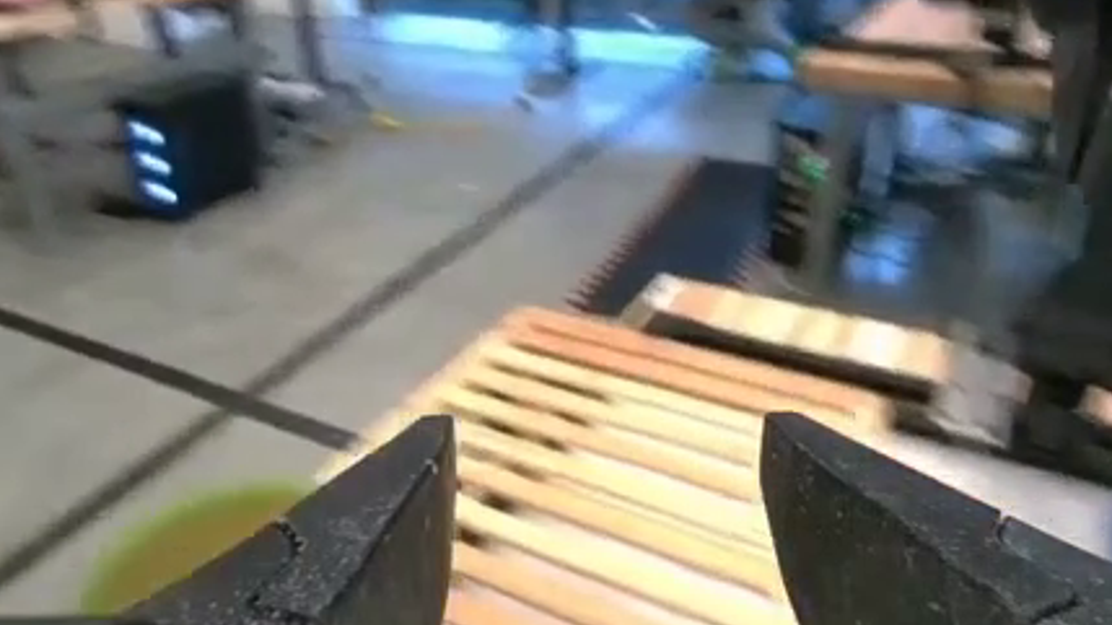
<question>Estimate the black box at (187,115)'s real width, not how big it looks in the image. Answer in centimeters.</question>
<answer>approximately 51.8 centimeters</answer>
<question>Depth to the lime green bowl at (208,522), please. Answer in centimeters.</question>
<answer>approximately 37.0 centimeters</answer>
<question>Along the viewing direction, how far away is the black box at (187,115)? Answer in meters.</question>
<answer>approximately 3.216 meters</answer>
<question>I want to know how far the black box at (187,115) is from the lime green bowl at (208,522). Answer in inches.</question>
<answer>approximately 125.6 inches</answer>
